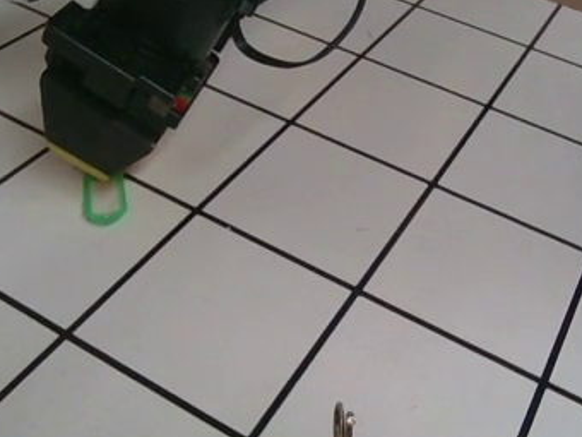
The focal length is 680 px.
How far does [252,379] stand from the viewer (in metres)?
0.301

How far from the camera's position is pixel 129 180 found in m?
0.389

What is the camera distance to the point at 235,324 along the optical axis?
0.322 m

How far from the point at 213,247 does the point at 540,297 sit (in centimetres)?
17.3

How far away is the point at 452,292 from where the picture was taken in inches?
13.64

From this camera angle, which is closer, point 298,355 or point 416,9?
point 298,355

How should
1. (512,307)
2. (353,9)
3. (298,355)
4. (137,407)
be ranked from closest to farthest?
1. (137,407)
2. (298,355)
3. (512,307)
4. (353,9)

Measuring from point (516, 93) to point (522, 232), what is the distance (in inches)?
5.68

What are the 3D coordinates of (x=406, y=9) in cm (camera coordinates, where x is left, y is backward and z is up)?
(-9.5, -55.8, 17.0)

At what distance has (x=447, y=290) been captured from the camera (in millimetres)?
347

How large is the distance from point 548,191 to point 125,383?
0.272 metres

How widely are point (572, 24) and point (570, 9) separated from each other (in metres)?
0.029

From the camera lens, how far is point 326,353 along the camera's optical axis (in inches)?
12.35

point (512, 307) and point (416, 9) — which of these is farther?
point (416, 9)

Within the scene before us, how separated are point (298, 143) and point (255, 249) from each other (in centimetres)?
9.4

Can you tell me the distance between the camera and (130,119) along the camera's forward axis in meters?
0.330

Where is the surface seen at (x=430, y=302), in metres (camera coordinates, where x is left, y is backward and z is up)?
(-0.071, -0.340, -0.043)

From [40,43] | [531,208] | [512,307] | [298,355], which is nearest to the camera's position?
[298,355]

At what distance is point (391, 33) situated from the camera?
52.9 cm

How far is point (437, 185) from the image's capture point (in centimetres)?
40.5

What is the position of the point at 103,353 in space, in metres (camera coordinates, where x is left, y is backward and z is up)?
(0.084, -0.306, -0.061)

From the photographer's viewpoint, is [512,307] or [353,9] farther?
[353,9]

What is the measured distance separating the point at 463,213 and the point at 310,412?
0.160 m
